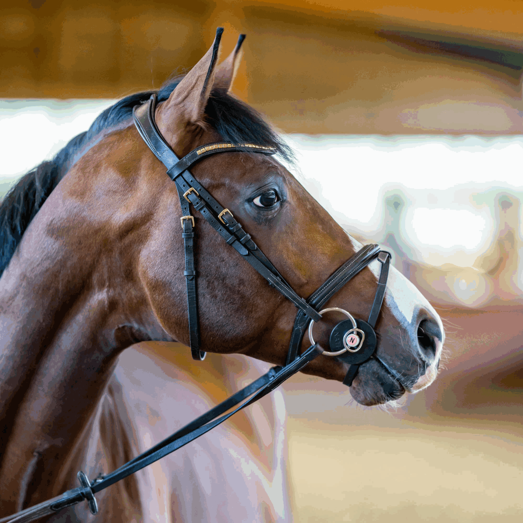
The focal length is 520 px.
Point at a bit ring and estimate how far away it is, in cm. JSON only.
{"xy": [353, 326], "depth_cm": 78.2}
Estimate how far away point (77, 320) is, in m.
0.762
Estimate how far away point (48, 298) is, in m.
0.748
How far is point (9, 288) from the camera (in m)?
0.760
